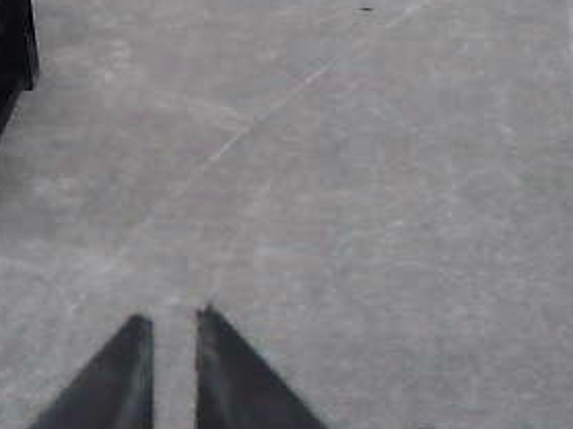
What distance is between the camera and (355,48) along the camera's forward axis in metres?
0.417

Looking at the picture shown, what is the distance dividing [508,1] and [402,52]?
0.076 m

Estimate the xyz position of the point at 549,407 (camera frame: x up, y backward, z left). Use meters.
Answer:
(-0.051, -0.268, -0.069)

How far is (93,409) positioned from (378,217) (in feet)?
0.771

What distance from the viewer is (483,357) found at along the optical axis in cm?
28.1

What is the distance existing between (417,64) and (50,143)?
16.2 centimetres

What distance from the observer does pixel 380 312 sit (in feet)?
0.955

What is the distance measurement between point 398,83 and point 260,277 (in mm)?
133

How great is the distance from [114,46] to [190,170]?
0.100 m

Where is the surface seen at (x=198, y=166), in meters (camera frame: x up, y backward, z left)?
(0.018, -0.343, 0.032)

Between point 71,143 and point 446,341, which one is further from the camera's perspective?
point 71,143

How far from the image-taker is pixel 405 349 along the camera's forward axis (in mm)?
281

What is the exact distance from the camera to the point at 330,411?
26.1 cm

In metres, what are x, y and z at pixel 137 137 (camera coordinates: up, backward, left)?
(0.030, -0.355, 0.057)

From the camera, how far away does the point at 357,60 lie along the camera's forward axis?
16.10 inches

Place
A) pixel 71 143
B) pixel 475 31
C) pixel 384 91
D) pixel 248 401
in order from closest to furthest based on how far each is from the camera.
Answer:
pixel 248 401, pixel 71 143, pixel 384 91, pixel 475 31

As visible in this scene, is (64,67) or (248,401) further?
(64,67)

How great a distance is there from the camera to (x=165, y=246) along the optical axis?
12.10 inches

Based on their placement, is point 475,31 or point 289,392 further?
point 475,31

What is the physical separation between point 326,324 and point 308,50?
0.544ft

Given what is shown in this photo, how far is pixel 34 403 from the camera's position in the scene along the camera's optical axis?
25.5 cm

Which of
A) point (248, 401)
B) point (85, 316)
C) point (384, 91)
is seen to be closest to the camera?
point (248, 401)

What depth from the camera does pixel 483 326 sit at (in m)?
0.289
